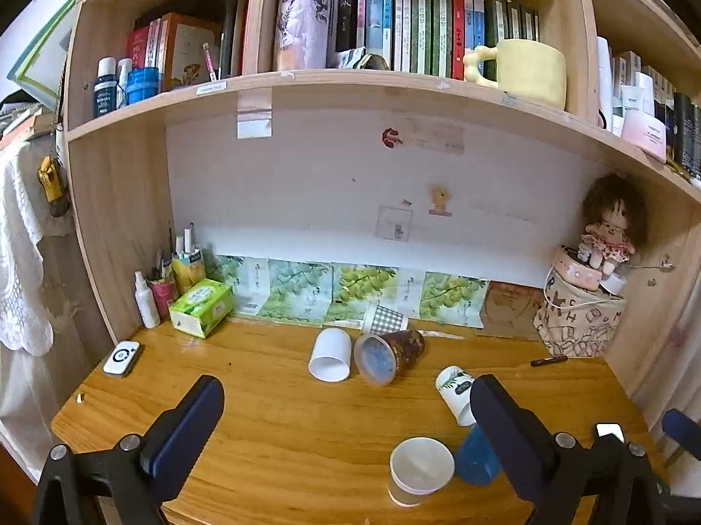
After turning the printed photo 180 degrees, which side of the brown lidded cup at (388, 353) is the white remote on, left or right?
Right.
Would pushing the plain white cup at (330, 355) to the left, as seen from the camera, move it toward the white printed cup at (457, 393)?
No.
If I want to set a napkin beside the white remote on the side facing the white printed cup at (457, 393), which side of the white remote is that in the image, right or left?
Right.
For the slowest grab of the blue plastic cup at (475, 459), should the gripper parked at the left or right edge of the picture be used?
Left.
